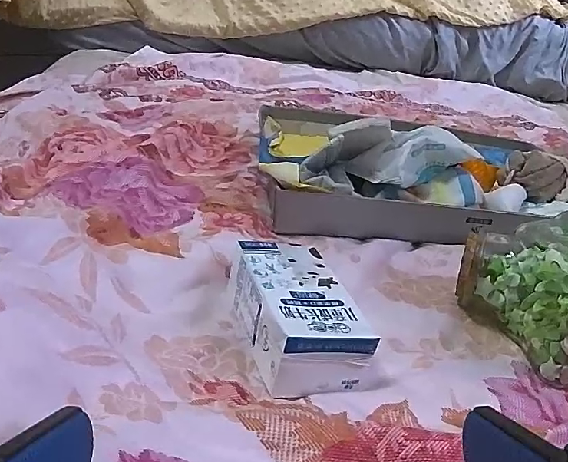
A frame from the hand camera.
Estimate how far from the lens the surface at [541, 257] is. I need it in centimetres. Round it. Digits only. 35
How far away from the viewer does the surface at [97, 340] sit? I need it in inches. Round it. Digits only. 10
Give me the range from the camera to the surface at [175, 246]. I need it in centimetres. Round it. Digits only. 38
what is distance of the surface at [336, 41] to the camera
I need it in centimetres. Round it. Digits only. 121
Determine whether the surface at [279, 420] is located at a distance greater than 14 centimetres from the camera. yes
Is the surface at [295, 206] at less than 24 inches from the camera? yes
